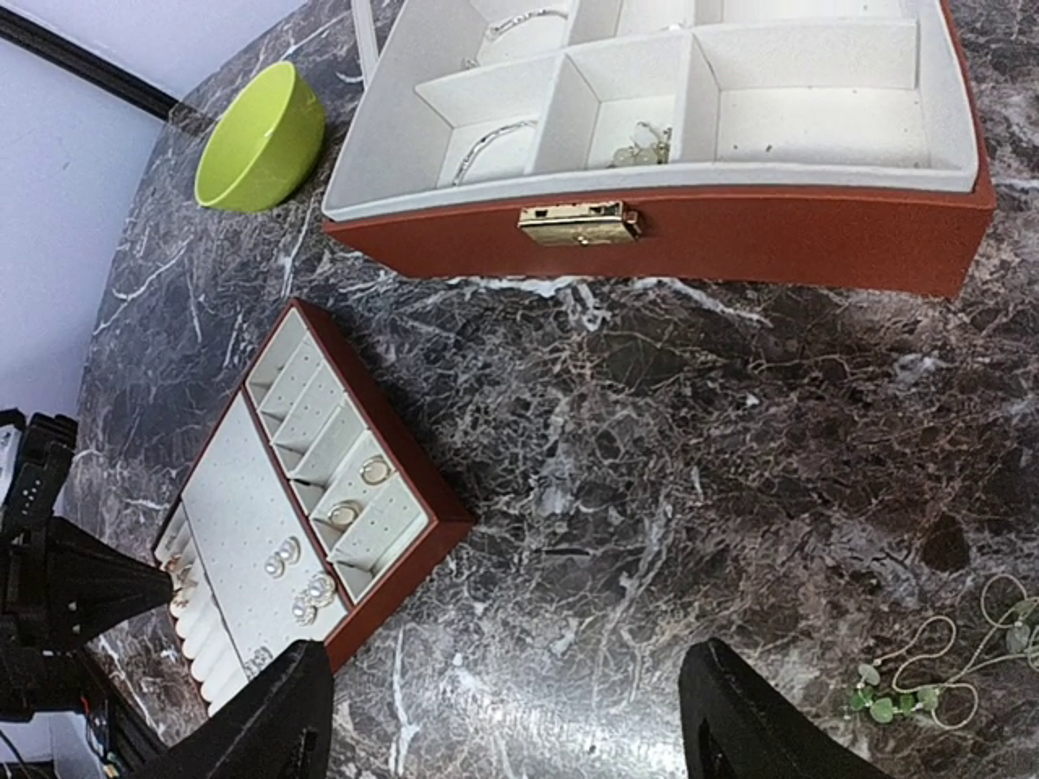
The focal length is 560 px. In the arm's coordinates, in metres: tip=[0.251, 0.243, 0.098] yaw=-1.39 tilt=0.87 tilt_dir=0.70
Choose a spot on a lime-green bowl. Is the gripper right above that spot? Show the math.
Lime-green bowl: pixel (262, 153)
Where the gripper would land: (650, 614)
Offset right in the picture ≈ -0.192 m
Offset up in the picture ≈ 0.239 m
Picture right, in the arm's axes = (cos(yaw), sin(yaw)) = (cos(-1.39), sin(-1.39)) = (0.180, -0.984)
Picture up, in the arm's axes = (-sin(yaw), cos(yaw)) = (0.984, 0.180)
Move = offset right * picture right + offset up * picture up = -0.192 * (0.180, -0.984) + 0.239 * (0.984, 0.180) = (0.201, 0.232) m
New position = tip + move = (0.251, 0.243) + (0.201, 0.232) = (0.452, 0.475) m
Distance to move = sqrt(0.201^2 + 0.232^2) = 0.307 m
Lined up (within 0.02 m)? 0.307 >= 0.02, so no
